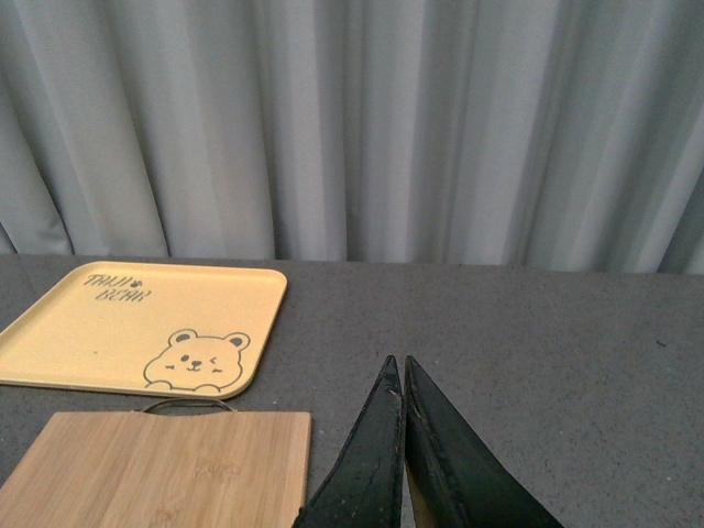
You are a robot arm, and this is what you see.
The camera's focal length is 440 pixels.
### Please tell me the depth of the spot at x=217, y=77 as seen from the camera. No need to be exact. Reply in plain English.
Around 51 cm.

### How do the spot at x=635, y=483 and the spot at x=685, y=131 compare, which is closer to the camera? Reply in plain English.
The spot at x=635, y=483, it seems.

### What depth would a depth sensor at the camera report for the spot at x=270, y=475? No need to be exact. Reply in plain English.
35 cm, roughly.

